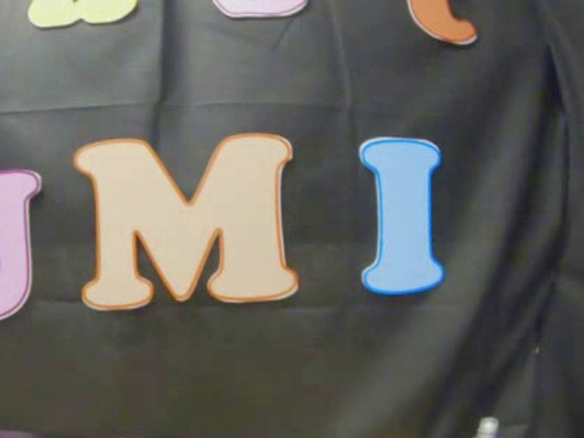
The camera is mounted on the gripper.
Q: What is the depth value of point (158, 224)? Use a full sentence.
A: The camera sees point (158, 224) at a depth of 28.2 in.
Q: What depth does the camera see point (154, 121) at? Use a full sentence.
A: Seen from the camera, point (154, 121) lies at a depth of 29.1 in.
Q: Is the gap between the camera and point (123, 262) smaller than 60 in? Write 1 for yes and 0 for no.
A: 1
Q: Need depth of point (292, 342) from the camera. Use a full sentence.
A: Measured from the camera, point (292, 342) is 29.3 in away.
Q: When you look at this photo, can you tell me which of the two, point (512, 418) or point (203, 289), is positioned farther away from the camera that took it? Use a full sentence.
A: Checking point (512, 418) against point (203, 289), the farther from the camera turns out to be point (512, 418).
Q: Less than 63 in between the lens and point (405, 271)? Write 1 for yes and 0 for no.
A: 1
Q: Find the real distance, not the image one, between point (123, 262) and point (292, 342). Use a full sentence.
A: Taking depth into account, point (123, 262) and point (292, 342) are 12.6 in apart.
